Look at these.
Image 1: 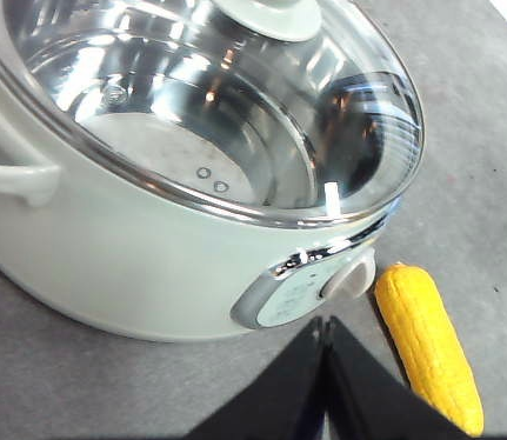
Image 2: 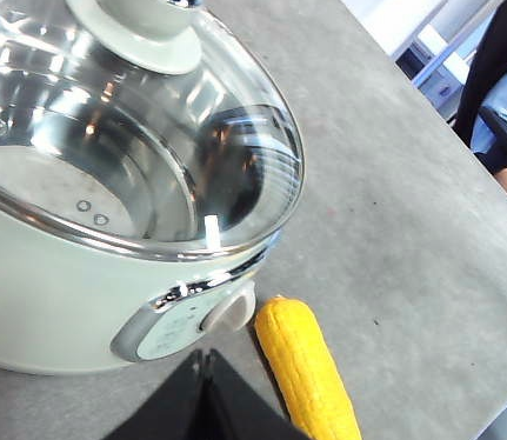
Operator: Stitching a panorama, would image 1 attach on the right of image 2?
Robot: no
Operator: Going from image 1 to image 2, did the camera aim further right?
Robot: yes
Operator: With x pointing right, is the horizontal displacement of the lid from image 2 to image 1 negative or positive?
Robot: positive
